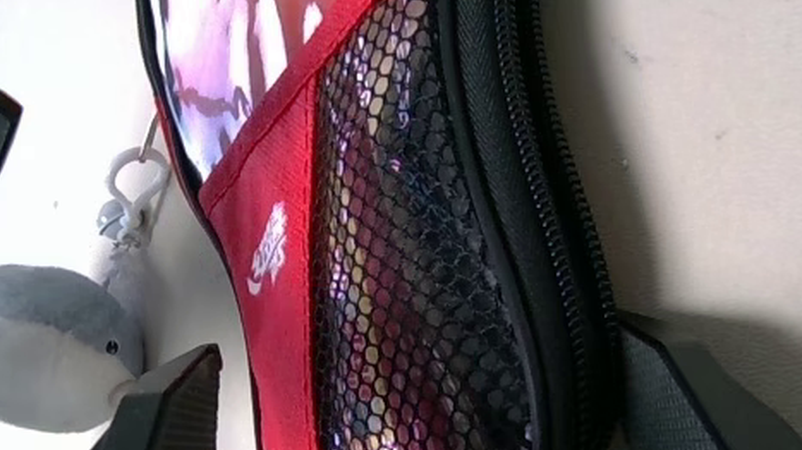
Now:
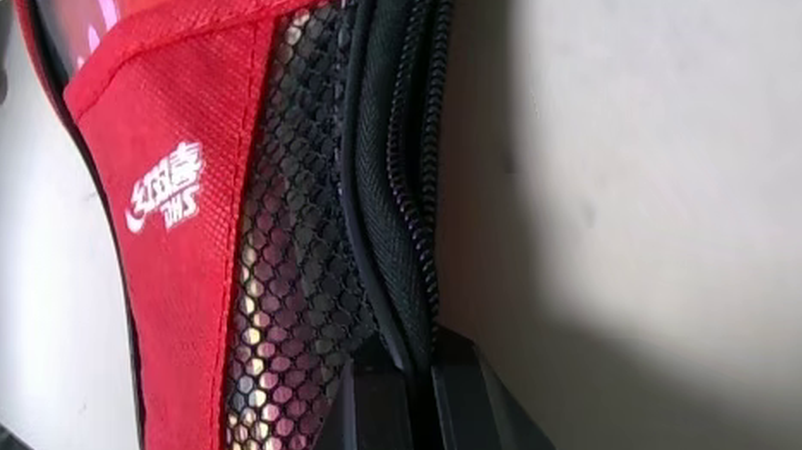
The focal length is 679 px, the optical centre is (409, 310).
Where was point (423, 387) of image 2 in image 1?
moved
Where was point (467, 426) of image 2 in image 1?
on the gripper
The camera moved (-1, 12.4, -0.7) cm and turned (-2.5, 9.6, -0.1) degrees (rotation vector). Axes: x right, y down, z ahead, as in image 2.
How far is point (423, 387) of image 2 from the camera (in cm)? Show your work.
In image 1: it moved, so can't triangulate
Depth ~ 11.2 cm
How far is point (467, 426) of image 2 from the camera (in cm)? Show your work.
In image 1: it moves with the camera, so can't triangulate
Depth ~ 9.9 cm
